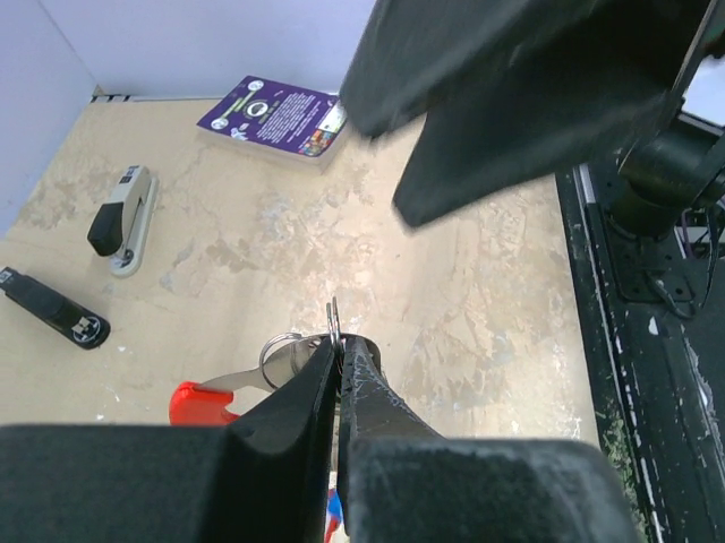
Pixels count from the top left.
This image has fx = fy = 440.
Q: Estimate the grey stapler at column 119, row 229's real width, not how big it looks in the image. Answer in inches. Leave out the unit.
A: 2.5
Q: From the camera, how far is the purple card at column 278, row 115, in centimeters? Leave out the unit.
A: 61.0
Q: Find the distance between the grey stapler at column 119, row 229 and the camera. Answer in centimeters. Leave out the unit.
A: 49.7
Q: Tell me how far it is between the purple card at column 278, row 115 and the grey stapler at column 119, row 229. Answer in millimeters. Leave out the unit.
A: 257
